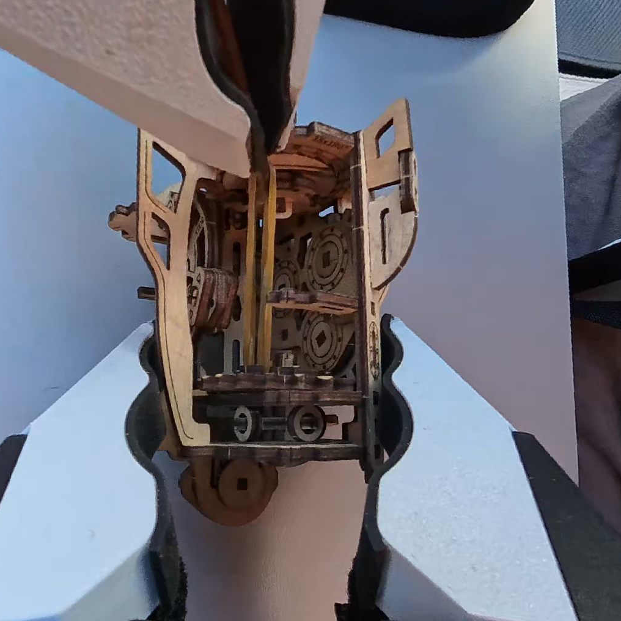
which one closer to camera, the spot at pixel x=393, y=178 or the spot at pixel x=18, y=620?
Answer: The spot at pixel x=18, y=620
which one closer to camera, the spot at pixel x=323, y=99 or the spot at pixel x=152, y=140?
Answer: The spot at pixel x=152, y=140
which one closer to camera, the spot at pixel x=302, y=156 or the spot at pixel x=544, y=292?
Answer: The spot at pixel x=302, y=156
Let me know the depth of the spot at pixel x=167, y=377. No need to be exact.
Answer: Roughly 4 inches
